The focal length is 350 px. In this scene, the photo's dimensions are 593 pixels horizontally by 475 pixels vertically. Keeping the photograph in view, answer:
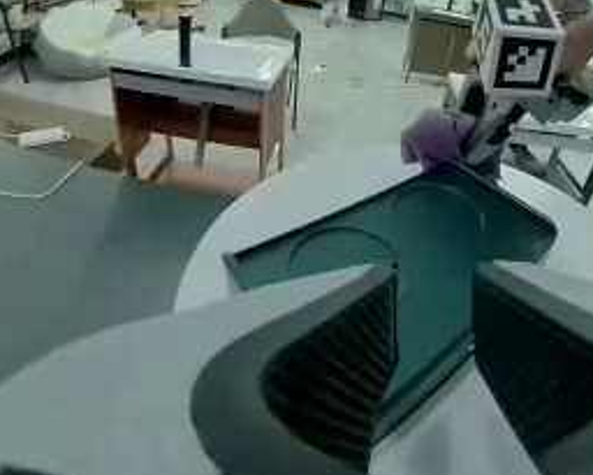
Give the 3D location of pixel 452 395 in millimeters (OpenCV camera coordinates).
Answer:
(107, 128, 262)

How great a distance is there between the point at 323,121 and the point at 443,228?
2.221 meters

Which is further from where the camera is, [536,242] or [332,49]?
[332,49]

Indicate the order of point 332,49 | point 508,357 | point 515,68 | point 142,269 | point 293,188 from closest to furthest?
point 508,357 < point 515,68 < point 293,188 < point 142,269 < point 332,49

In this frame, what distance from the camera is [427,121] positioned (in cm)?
32.5

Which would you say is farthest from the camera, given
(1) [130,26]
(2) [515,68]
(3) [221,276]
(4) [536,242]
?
(1) [130,26]

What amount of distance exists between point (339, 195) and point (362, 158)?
89 mm

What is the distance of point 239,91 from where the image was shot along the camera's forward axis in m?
1.125

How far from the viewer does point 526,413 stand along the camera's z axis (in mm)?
87

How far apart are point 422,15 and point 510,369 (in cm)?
336.4

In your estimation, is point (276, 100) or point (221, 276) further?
point (276, 100)

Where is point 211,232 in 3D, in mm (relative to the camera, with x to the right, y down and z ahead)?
(-84, -3, 383)

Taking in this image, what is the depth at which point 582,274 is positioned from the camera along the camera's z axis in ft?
1.045

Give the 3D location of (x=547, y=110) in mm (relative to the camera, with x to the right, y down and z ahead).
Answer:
(232, -107, 256)

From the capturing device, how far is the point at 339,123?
2351 millimetres

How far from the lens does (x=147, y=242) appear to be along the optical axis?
1.249 meters

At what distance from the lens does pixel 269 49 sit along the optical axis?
1.300 metres

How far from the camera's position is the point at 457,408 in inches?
10.00

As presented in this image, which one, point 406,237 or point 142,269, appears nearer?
point 406,237

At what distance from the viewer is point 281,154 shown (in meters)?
1.666

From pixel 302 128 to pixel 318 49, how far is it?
66.67 inches

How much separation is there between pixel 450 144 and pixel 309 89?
262.2cm

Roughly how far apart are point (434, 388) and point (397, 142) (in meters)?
2.146
